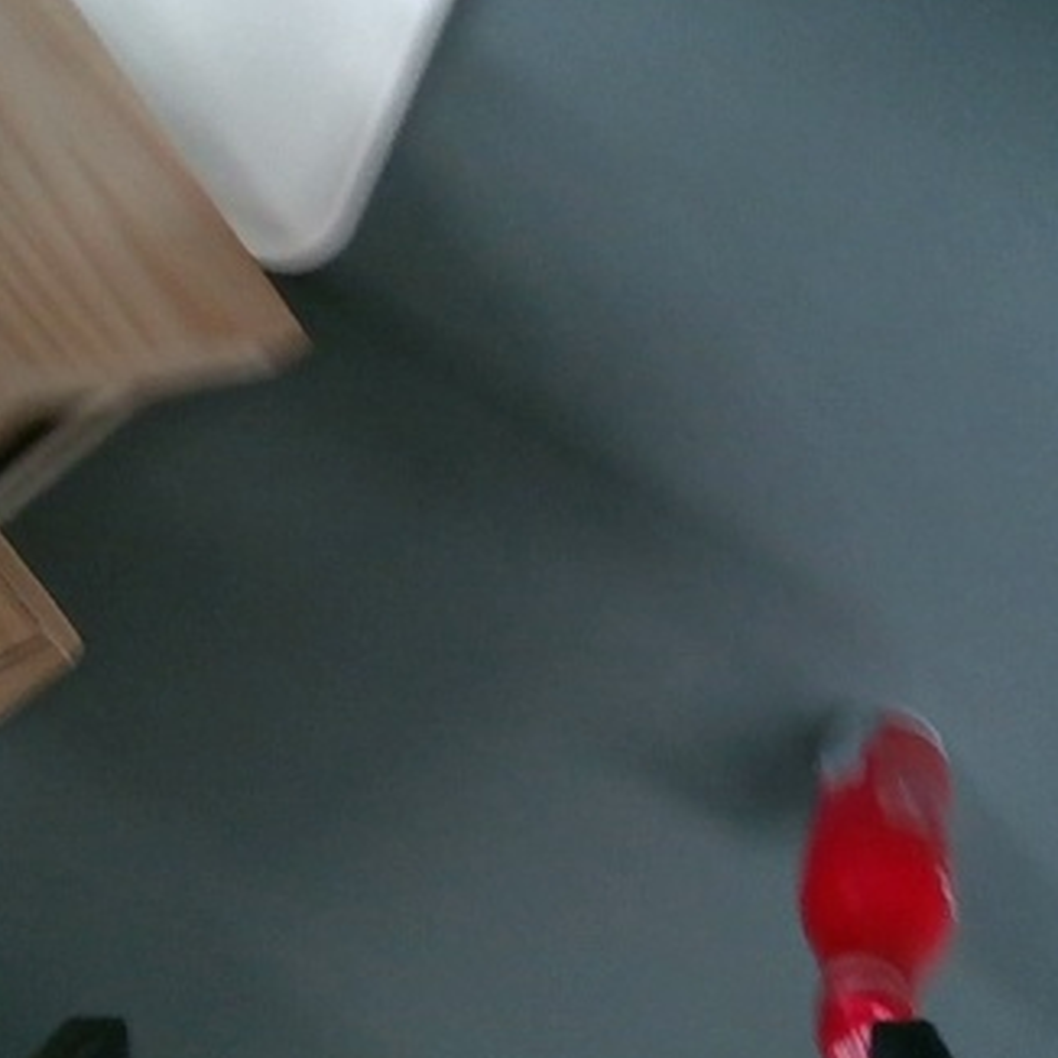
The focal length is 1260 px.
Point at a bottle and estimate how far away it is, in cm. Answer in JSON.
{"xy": [877, 881], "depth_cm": 40.3}
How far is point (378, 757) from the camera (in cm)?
59.0
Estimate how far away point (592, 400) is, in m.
0.509
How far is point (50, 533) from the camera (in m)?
0.598
